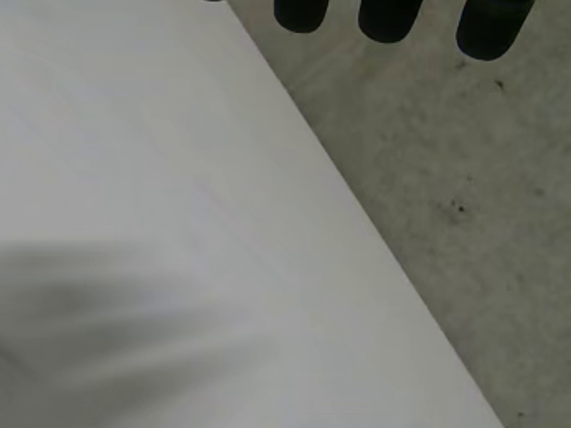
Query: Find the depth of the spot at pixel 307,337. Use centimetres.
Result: It's roughly 40.2cm from the lens.
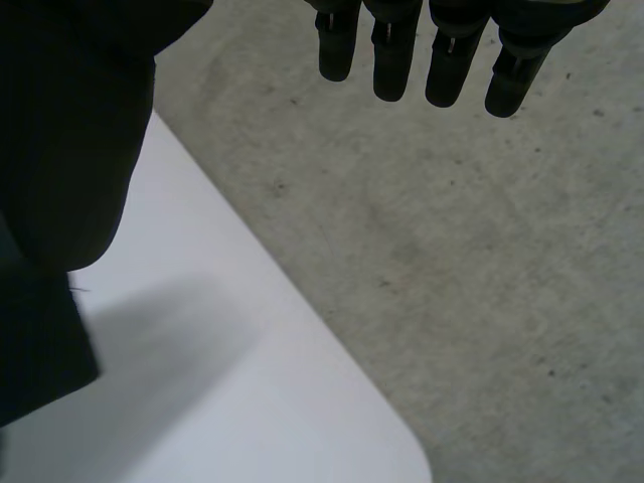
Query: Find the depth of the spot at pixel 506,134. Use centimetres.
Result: It's roughly 49.9cm from the lens.
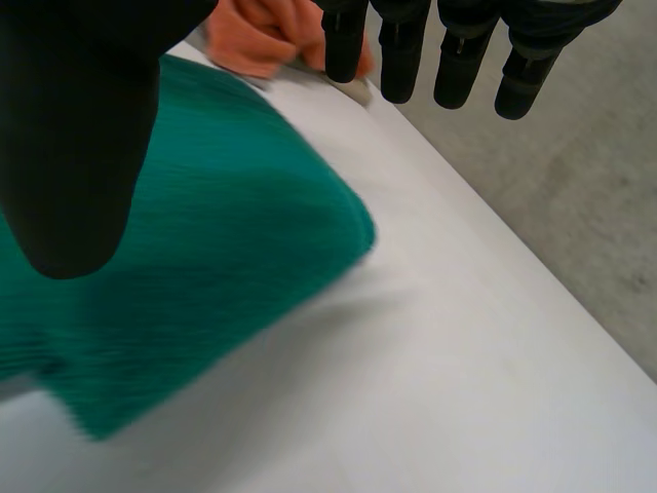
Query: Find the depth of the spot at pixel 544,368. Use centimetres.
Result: It's roughly 35.7cm from the lens.
